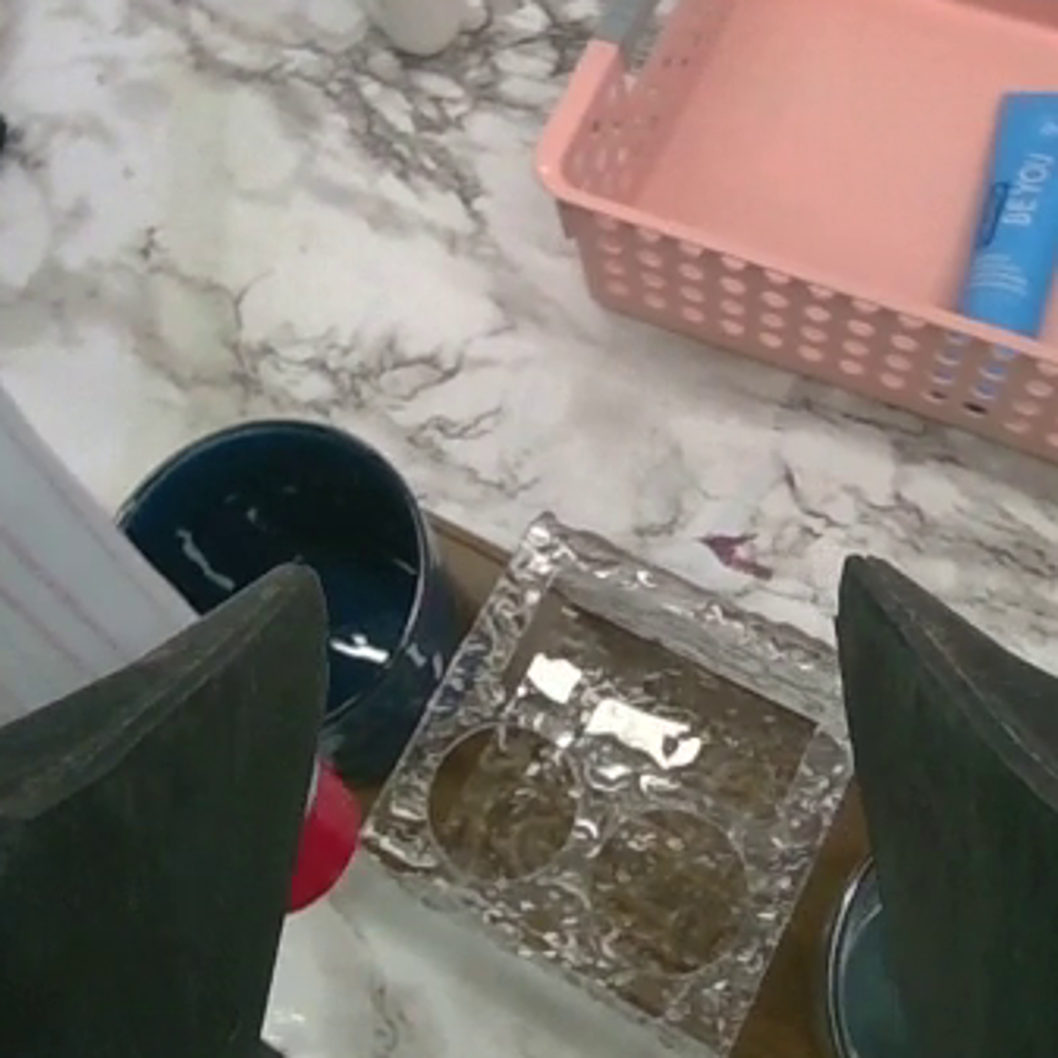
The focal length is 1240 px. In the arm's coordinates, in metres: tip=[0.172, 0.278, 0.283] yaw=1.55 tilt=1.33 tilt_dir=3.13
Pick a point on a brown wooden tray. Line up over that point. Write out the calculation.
Brown wooden tray: pixel (783, 1053)
Where the gripper would land: (656, 818)
Offset right in the picture: about 0.030 m
Offset up in the picture: about -0.051 m
Picture right, in the arm's axes = (cos(yaw), sin(yaw)) = (cos(1.55), sin(1.55)) = (0.021, 1.000)
Picture up, in the arm's axes = (-sin(yaw), cos(yaw)) = (-1.000, 0.021)
Move = offset right * picture right + offset up * picture up = 0.030 * (0.021, 1.000) + (-0.051) * (-1.000, 0.021) = (0.052, 0.029) m
New position = tip + move = (0.172, 0.278) + (0.052, 0.029) = (0.224, 0.307) m
Length of the move = sqrt(0.052^2 + 0.029^2) = 0.060 m
Lined up already (within 0.02 m)? 0.060 >= 0.02, so no
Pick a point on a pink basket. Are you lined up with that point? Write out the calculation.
Pink basket: pixel (767, 133)
Where the gripper would land: (656, 818)
Offset right in the picture: about 0.046 m
Offset up in the picture: about 0.282 m
Picture right, in the arm's axes = (cos(yaw), sin(yaw)) = (cos(1.55), sin(1.55)) = (0.021, 1.000)
Picture up, in the arm's axes = (-sin(yaw), cos(yaw)) = (-1.000, 0.021)
Move = offset right * picture right + offset up * picture up = 0.046 * (0.021, 1.000) + 0.282 * (-1.000, 0.021) = (-0.281, 0.052) m
New position = tip + move = (0.172, 0.278) + (-0.281, 0.052) = (-0.109, 0.330) m
Length of the move = sqrt((-0.281)^2 + 0.052^2) = 0.286 m
Lined up (within 0.02 m)? 0.286 >= 0.02, so no
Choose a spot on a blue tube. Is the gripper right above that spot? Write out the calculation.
Blue tube: pixel (1047, 149)
Where the gripper would land: (656, 818)
Offset right in the picture: about 0.150 m
Offset up in the picture: about 0.254 m
Picture right, in the arm's axes = (cos(yaw), sin(yaw)) = (cos(1.55), sin(1.55)) = (0.021, 1.000)
Picture up, in the arm's axes = (-sin(yaw), cos(yaw)) = (-1.000, 0.021)
Move = offset right * picture right + offset up * picture up = 0.150 * (0.021, 1.000) + 0.254 * (-1.000, 0.021) = (-0.251, 0.155) m
New position = tip + move = (0.172, 0.278) + (-0.251, 0.155) = (-0.079, 0.433) m
Length of the move = sqrt((-0.251)^2 + 0.155^2) = 0.295 m
Lined up (within 0.02 m)? 0.295 >= 0.02, so no
